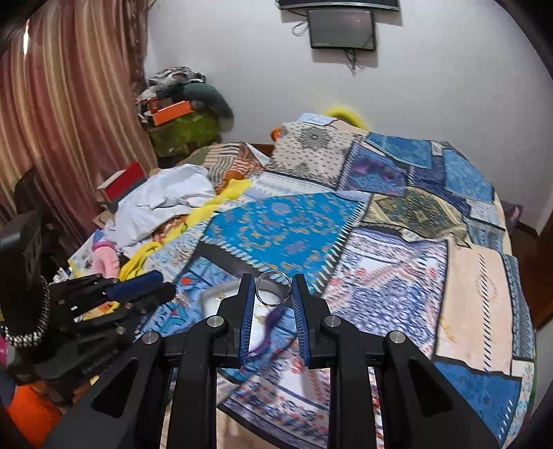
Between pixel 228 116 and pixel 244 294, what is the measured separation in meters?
1.800

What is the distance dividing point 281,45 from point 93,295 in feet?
5.228

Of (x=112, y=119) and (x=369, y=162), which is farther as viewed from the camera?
(x=112, y=119)

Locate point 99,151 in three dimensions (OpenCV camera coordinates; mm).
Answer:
(-1352, -614, 1222)

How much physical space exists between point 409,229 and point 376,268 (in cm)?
11.3

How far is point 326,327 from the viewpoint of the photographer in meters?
0.074

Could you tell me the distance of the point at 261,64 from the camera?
1.195 m

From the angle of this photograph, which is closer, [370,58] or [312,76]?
[370,58]

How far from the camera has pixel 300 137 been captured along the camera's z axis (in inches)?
23.67

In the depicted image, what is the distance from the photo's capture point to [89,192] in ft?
3.936

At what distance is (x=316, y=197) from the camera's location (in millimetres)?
437

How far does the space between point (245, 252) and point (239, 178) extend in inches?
27.14

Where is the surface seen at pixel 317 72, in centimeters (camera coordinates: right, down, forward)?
(31.6, -101.9, 109.7)

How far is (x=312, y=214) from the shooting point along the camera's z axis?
39.2 centimetres

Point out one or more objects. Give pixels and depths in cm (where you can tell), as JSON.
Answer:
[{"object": "tray", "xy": [221, 294]}, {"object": "silver bangle", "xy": [273, 288]}, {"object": "red box", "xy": [126, 180], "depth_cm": 97.7}]

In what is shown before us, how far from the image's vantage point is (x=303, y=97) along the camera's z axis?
4.163 ft

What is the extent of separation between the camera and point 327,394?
14.4cm

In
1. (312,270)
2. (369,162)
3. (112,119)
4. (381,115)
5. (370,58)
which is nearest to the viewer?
(312,270)
